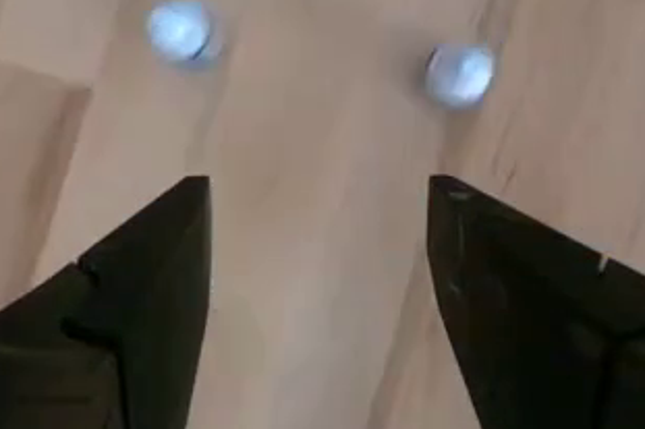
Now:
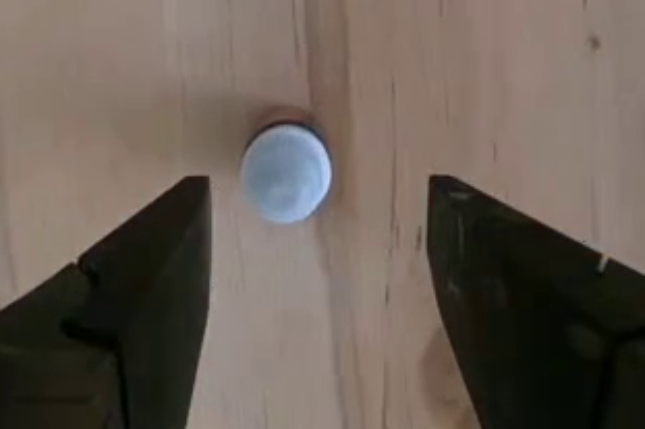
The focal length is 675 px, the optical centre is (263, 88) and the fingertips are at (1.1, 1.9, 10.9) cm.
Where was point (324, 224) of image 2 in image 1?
[453, 133]
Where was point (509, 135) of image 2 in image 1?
[598, 130]
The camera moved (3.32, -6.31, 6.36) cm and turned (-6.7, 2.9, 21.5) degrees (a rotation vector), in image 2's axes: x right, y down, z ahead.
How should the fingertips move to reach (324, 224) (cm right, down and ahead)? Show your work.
Match in image 1: (453, 133)
Lens distortion: small
With the camera's turn undone = (453, 133) rotated by (6.7, -2.9, -21.5) degrees = (407, -10)
Shift in y = -10 - 224 = -234 px
Pixels from centre = -10 - 88 = -98 px
Depth = (focal length · move down - pixels from centre · move ahead) / shift = (675 · (-6.31) - (-98) · 6.36) / (-234) = (-4259.25 - (-623.28)) / (-234) = -3635.97 / (-234) = 15.5 cm
Right of the camera = (x - centre x) · depth / focal length = (324 - 263) · 15.5 / 675 = 1.4 cm
Down from the camera = (y - centre y) · depth / focal length = (224 - 88) · 15.5 / 675 = 3.1 cm
Offset = (right, down, depth) - fingertips = (1.4, 3.1, 15.5) - (1.1, 1.9, 10.9) = (0.3, 1.2, 4.6) cm
Between the fingers? no
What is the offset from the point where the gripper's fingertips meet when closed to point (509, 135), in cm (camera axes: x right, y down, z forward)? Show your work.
Match in image 1: (598, 130)
Lens distortion: small
With the camera's turn undone = (598, 130) rotated by (6.7, -2.9, -21.5) degrees = (538, -65)
Shift in y = -65 - 135 = -200 px
Pixels from centre = -65 - 88 = -153 px
Depth = (focal length · move down - pixels from centre · move ahead) / shift = (675 · (-6.31) - (-153) · 6.36) / (-200) = (-4259.25 - (-973.08)) / (-200) = -3286.17 / (-200) = 16.4 cm
Right of the camera = (x - centre x) · depth / focal length = (509 - 263) · 16.4 / 675 = 6.0 cm
Down from the camera = (y - centre y) · depth / focal length = (135 - 88) · 16.4 / 675 = 1.1 cm
Offset = (right, down, depth) - fingertips = (6.0, 1.1, 16.4) - (1.1, 1.9, 10.9) = (4.9, -0.8, 5.5) cm
Between the fingers? no
